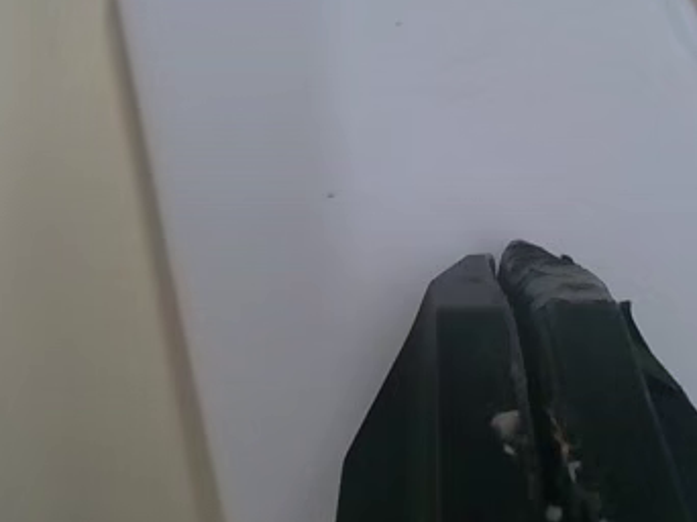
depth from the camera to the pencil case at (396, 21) Roughly 0.112 m
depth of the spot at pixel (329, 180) Roughly 0.107 m
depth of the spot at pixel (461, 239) Roughly 0.101 m
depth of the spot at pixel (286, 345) Roughly 0.102 m
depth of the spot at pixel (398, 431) Roughly 0.067 m
